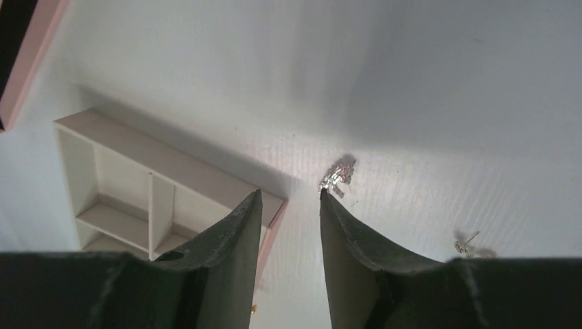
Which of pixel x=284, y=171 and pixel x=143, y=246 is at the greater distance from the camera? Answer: Pixel x=143, y=246
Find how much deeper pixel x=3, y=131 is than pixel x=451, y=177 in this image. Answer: 10.8 cm
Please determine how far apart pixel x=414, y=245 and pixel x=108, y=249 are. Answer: 26.9 cm
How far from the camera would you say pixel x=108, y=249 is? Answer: 27.7 cm
